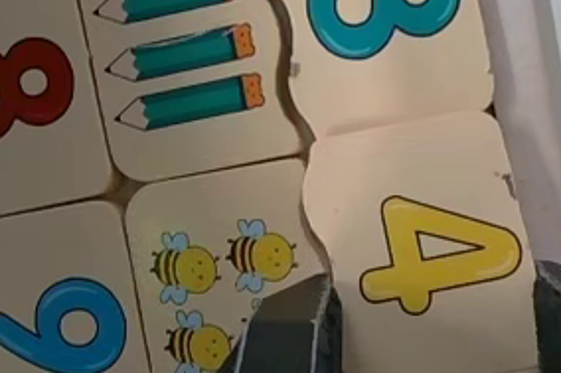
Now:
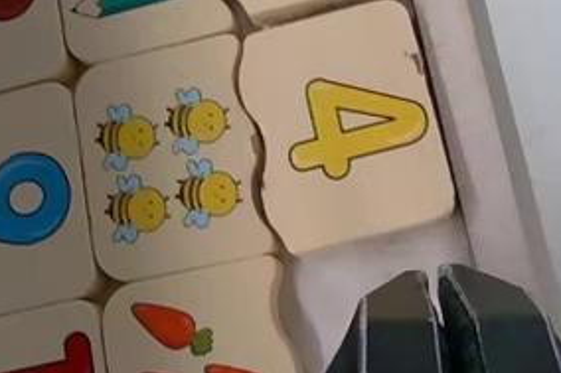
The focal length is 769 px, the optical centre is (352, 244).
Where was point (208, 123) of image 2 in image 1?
[274, 259]
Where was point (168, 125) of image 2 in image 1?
[230, 258]
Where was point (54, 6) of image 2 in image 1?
[94, 112]
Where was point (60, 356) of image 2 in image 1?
out of view
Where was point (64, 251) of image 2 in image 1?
out of view
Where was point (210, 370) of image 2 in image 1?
out of view
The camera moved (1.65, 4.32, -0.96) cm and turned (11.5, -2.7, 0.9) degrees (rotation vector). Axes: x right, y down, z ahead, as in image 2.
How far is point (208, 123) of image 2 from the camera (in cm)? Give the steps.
Same point in image 1: (274, 259)
Lens distortion: small
Without the rotation = (274, 259) rotated by (-11.5, 2.7, -0.9) degrees = (311, 417)
Parallax in y = 417 - 123 = 294 px
Pixels from centre = 417 - 244 = 173 px
Depth = (focal length * move down - pixels from centre * move ahead) / parallax = (769 * 4.32 - 173 * (-0.96)) / 294 = (3322.08 - (-166.08)) / 294 = 3488.16 / 294 = 11.9 cm
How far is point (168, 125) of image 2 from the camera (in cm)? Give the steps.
Same point in image 1: (230, 258)
Lens distortion: small
Without the rotation = (230, 258) rotated by (-11.5, 2.7, -0.9) degrees = (266, 416)
Parallax in y = 416 - 125 = 291 px
Pixels from centre = 416 - 244 = 172 px
Depth = (focal length * move down - pixels from centre * move ahead) / parallax = (769 * 4.32 - 172 * (-0.96)) / 291 = (3322.08 - (-165.12)) / 291 = 3487.2 / 291 = 12.0 cm
